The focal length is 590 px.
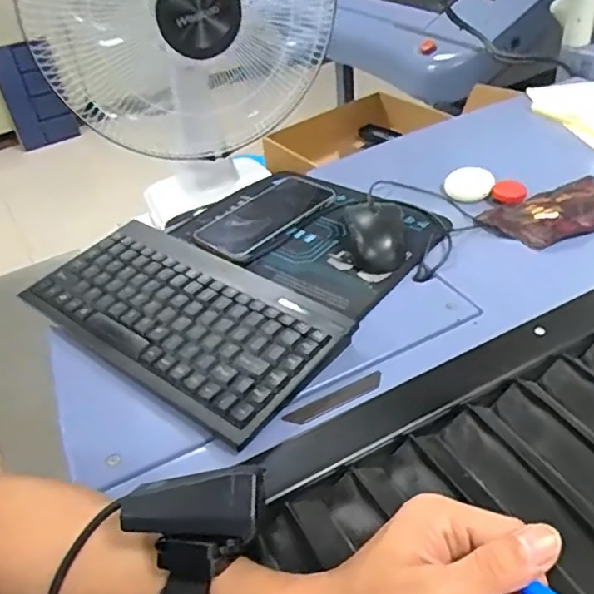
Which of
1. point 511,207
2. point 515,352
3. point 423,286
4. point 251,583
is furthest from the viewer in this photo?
point 511,207

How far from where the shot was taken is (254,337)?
48.1 cm

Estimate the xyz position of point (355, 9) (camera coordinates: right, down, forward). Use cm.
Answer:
(16.5, -80.6, 166.2)

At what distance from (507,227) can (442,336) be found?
20.7 cm

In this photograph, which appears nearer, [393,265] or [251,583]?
[251,583]

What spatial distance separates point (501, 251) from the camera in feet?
1.955

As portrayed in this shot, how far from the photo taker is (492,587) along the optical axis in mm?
252

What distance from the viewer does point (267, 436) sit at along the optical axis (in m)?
0.429

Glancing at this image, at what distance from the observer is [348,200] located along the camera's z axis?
0.674 meters

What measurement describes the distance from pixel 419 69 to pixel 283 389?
168.0 cm

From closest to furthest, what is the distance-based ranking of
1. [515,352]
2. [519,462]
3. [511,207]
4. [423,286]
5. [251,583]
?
[251,583] → [519,462] → [515,352] → [423,286] → [511,207]

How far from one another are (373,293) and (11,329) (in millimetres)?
697

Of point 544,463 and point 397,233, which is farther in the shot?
point 397,233

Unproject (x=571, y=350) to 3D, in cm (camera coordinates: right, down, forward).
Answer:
(22.6, 4.4, 48.8)

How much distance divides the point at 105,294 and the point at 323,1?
27.40 inches

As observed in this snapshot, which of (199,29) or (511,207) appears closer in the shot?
(511,207)

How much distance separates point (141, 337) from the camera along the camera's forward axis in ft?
1.628

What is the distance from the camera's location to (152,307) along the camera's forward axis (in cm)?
52.2

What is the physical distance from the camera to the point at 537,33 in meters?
1.554

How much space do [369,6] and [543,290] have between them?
1382 millimetres

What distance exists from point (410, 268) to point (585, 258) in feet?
0.546

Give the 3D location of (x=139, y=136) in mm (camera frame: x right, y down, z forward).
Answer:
(-276, -282, 1037)

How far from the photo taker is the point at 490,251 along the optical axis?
59.5 cm
